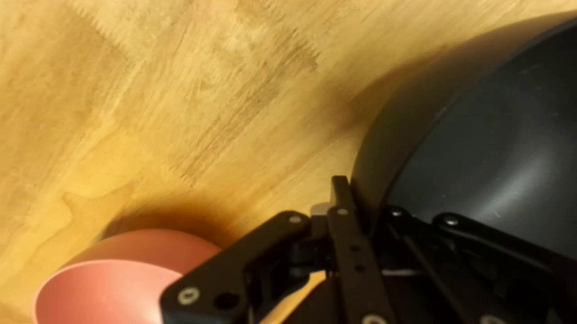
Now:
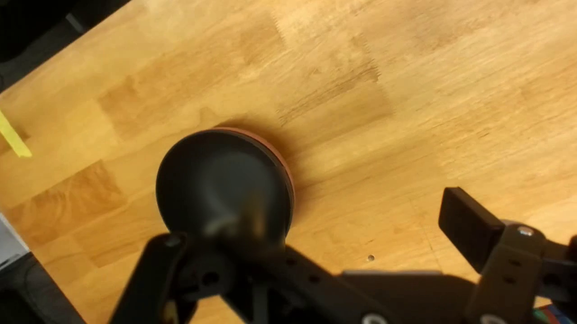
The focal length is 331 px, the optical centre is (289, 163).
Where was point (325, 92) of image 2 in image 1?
[234, 115]
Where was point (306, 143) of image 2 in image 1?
[240, 201]
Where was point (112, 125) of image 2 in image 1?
out of view
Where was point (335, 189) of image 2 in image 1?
hidden
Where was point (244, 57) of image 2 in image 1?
[77, 101]
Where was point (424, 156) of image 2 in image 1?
hidden
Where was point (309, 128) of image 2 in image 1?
[234, 180]
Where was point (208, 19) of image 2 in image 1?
out of view
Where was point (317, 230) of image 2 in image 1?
hidden
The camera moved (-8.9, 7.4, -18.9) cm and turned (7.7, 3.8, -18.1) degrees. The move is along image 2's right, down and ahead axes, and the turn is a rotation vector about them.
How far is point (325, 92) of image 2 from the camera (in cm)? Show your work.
Same point in image 1: (234, 115)
Lens distortion: small
Without the rotation = (234, 115) rotated by (-7.7, -3.8, 18.1) degrees = (223, 141)
Disparity in x = 223 - 325 = -102 px
Pixels from centre = 223 - 289 = -66 px
Depth = (focal length * move right - pixels from centre * move ahead) / disparity = (331 * (-8.9) - (-66) * (-18.9)) / (-102) = (-2945.9 - 1247.4) / (-102) = -4193.3 / (-102) = 41.1 cm
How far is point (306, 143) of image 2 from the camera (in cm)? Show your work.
Same point in image 1: (240, 201)
Lens distortion: small
Without the rotation = (240, 201) rotated by (-7.7, -3.8, 18.1) degrees = (199, 226)
Disparity in x = 199 - 306 = -107 px
Pixels from centre = 199 - 289 = -90 px
Depth = (focal length * move right - pixels from centre * move ahead) / disparity = (331 * (-8.9) - (-90) * (-18.9)) / (-107) = (-2945.9 - 1701) / (-107) = -4646.9 / (-107) = 43.4 cm
